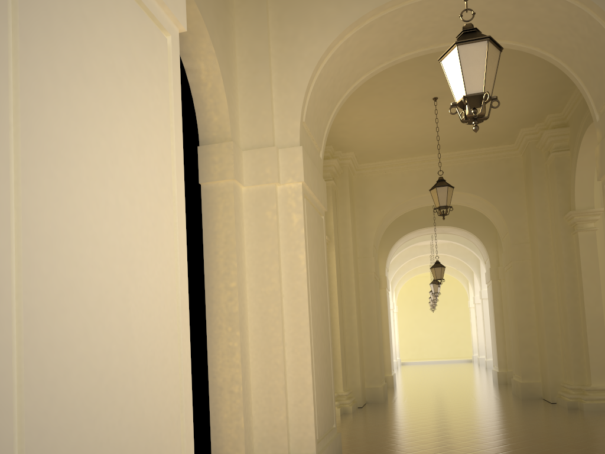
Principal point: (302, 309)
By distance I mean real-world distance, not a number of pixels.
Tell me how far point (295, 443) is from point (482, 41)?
4.34 metres

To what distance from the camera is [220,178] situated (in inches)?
230

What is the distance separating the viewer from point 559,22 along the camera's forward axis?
19.8 ft

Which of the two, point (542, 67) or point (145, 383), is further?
point (542, 67)

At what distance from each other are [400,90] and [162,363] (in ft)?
30.5

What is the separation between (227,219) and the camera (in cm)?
584

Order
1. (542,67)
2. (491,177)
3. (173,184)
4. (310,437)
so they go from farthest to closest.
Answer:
(491,177) > (542,67) > (310,437) > (173,184)

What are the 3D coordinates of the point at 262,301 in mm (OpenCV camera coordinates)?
(-470, -97, 6004)

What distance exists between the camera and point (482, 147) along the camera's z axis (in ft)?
44.6

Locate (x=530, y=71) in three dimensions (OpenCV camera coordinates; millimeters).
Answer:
(4319, -4494, 9785)

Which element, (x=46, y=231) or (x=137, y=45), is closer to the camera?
(x=46, y=231)

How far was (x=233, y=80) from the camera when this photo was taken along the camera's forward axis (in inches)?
239

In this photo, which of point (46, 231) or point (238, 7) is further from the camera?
point (238, 7)

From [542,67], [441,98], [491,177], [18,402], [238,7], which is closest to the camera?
[18,402]

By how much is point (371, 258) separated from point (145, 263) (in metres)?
12.2

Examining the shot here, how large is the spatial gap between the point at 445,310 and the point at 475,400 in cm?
2696

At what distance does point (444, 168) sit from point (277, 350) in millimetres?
10062

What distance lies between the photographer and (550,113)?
11.7 metres

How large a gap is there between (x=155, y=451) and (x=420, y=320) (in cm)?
3874

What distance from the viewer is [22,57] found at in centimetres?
181

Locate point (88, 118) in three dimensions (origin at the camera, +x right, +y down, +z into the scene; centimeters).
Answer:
(-89, -79, 215)

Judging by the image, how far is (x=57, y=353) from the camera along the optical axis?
1.88 metres

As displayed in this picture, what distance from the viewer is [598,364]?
1098 cm
